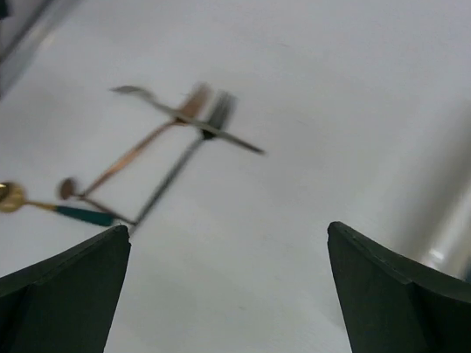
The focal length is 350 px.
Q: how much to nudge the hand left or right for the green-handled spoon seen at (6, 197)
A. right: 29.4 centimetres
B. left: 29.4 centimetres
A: B
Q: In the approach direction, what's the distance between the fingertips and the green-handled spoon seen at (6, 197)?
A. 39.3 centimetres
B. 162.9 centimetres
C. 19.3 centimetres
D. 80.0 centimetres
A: C
